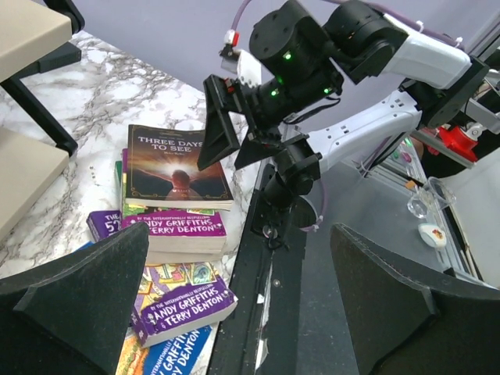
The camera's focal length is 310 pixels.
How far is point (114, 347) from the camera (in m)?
0.112
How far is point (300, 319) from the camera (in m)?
0.485
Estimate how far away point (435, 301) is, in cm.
6.5
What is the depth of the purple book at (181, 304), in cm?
40.4
